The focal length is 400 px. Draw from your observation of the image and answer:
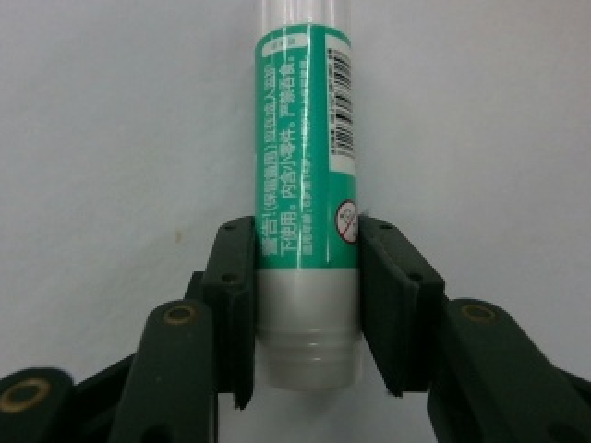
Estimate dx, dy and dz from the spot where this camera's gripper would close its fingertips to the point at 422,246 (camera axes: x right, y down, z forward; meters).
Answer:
(0.034, 0.000, 0.004)

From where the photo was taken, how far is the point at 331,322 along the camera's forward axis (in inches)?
3.06

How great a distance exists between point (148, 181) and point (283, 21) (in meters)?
0.061

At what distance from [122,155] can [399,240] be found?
0.273 feet

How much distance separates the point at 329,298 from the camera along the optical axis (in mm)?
78

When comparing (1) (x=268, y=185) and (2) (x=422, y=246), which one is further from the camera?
(2) (x=422, y=246)

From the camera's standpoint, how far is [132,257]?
113 mm

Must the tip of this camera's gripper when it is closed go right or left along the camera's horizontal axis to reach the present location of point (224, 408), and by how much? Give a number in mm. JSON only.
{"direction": "left", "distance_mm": 22}

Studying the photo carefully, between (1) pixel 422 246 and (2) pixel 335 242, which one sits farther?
(1) pixel 422 246

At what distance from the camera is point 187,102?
119 millimetres

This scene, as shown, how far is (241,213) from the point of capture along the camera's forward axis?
0.116 metres

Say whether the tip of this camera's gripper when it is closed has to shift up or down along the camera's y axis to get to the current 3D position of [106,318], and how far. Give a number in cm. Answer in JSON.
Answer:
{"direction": "down", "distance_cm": 2.0}

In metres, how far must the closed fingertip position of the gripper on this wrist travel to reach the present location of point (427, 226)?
0.036

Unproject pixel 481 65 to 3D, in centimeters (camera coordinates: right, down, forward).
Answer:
(5.7, -4.8, 12.6)

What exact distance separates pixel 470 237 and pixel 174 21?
0.110m

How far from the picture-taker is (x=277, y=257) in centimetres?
7.8

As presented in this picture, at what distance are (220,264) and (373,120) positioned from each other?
7.2 centimetres

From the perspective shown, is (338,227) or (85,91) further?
(85,91)

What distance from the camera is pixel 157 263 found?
0.371 feet

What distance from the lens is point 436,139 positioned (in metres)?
0.122

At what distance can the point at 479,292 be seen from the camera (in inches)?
4.63

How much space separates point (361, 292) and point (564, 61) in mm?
103

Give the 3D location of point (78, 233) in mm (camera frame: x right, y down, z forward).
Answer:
(-63, 3, 113)

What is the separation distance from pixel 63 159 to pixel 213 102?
4.8cm

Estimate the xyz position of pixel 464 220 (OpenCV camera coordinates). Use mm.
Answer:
(49, 0, 120)
